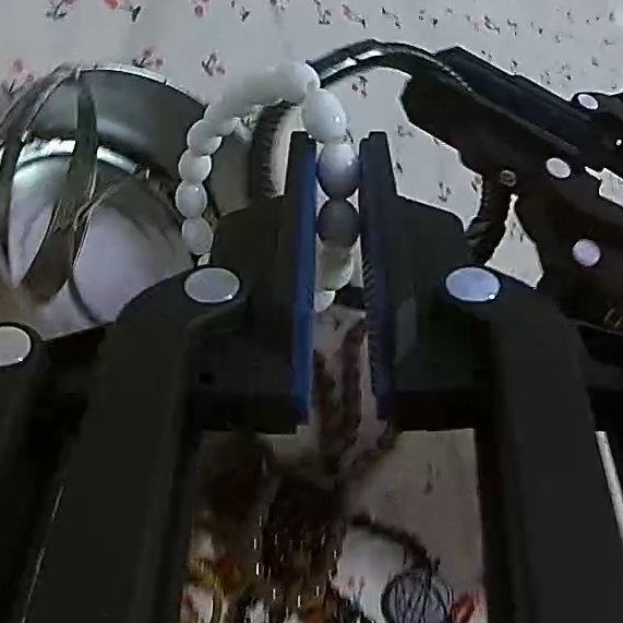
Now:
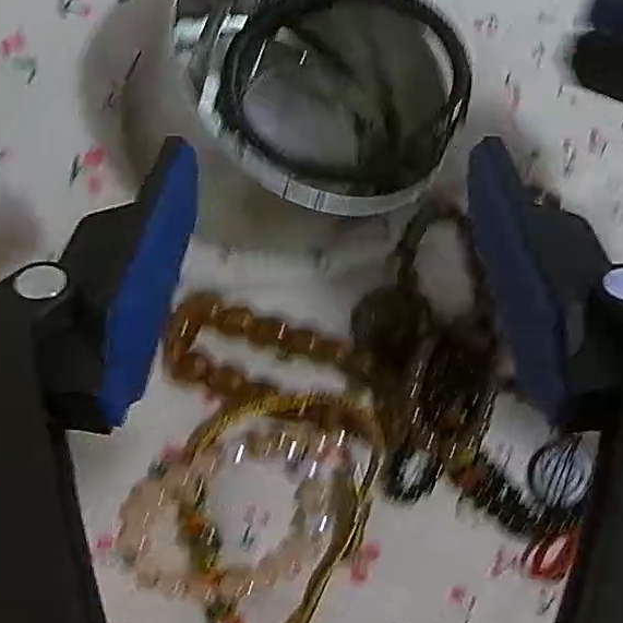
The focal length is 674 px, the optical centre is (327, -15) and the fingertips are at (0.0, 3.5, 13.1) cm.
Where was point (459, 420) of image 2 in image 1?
[306, 561]
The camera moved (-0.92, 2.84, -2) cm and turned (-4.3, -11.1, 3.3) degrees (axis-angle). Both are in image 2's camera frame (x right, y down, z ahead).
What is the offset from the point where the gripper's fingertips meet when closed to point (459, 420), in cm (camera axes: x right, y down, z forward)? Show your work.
Same point in image 1: (306, 561)
Lens distortion: too large to triangulate
Estimated depth ≈ 19.0 cm
Right of the camera ≈ 4.5 cm
Down from the camera ≈ 14.7 cm
From the fingertips = (right, down, depth) − fingertips = (4.5, 14.7, 19.0) − (0.0, 3.5, 13.1) = (4.5, 11.2, 5.9) cm
Between the fingers? no
